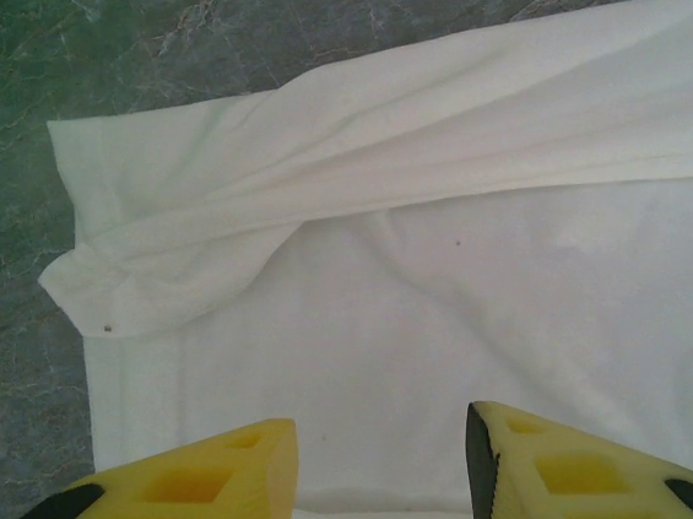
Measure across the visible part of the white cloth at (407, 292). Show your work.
Real size ≈ 16.2 cm
Endpoints: (406, 47), (409, 508)
Apparent size = √((409 - 406)² + (508 - 47)²) = 461 px
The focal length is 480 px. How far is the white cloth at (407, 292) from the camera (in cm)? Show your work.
Distance = focal length × real size / apparent size = 480 × 16.2 / 461 = 16.9 cm
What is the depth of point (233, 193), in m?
0.176
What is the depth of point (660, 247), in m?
0.162
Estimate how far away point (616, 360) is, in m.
0.161
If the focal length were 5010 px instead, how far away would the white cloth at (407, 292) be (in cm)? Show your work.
Distance = focal length × real size / apparent size = 5010 × 16.2 / 461 = 176.1 cm
